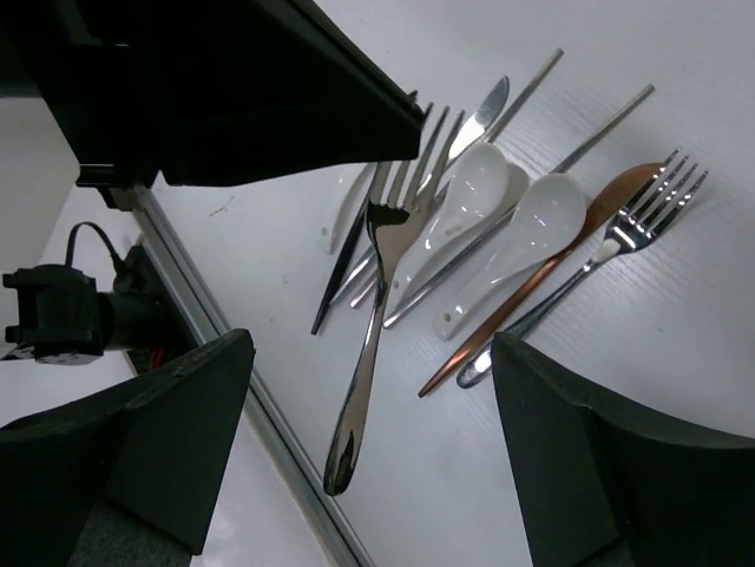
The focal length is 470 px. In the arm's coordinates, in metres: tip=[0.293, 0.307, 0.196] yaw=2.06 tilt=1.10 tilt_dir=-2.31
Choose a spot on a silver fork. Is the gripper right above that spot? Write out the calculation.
Silver fork: at (643, 219)
Going straight down, the gripper lands at: (532, 338)
Error right in the picture ~ 0.067 m
Error up in the picture ~ 0.068 m
Picture right, in the arm's axes = (cos(yaw), sin(yaw)) = (cos(2.06), sin(2.06)) = (-0.470, 0.883)
Picture up, in the arm's axes = (-sin(yaw), cos(yaw)) = (-0.883, -0.470)
Move = error right * picture right + error up * picture up = 0.067 * (-0.470, 0.883) + 0.068 * (-0.883, -0.470) = (-0.092, 0.027) m
Goal = tip + move = (0.293, 0.307) + (-0.092, 0.027) = (0.201, 0.334) m
Distance to move = sqrt((-0.092)**2 + 0.027**2) = 0.096 m
Lined up (within 0.02 m)? 0.096 >= 0.02, so no
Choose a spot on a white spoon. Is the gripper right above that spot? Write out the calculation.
White spoon: at (549, 217)
Going straight down, the gripper lands at: (532, 338)
Error right in the picture ~ 0.017 m
Error up in the picture ~ 0.071 m
Picture right, in the arm's axes = (cos(yaw), sin(yaw)) = (cos(2.06), sin(2.06)) = (-0.470, 0.883)
Picture up, in the arm's axes = (-sin(yaw), cos(yaw)) = (-0.883, -0.470)
Move = error right * picture right + error up * picture up = 0.017 * (-0.470, 0.883) + 0.071 * (-0.883, -0.470) = (-0.071, -0.018) m
Goal = tip + move = (0.293, 0.307) + (-0.071, -0.018) = (0.222, 0.289) m
Distance to move = sqrt((-0.071)**2 + (-0.018)**2) = 0.073 m
Lined up (within 0.02 m)? 0.073 >= 0.02, so no
